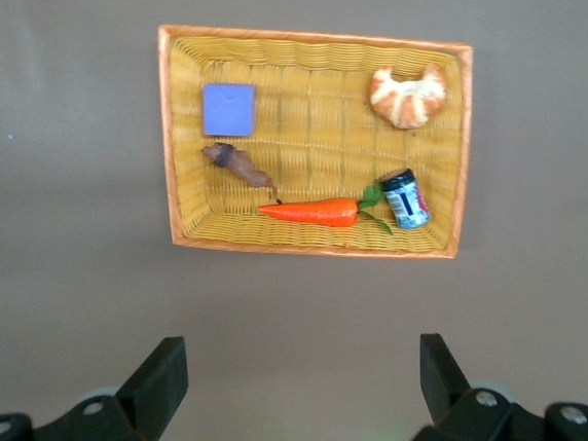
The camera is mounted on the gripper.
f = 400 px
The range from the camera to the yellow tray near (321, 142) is 579 millimetres.
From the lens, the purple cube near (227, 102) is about 501 millimetres away.
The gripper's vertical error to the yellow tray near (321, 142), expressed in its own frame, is 89 millimetres up.
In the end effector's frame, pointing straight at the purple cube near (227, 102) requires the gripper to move up.
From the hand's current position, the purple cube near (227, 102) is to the left.
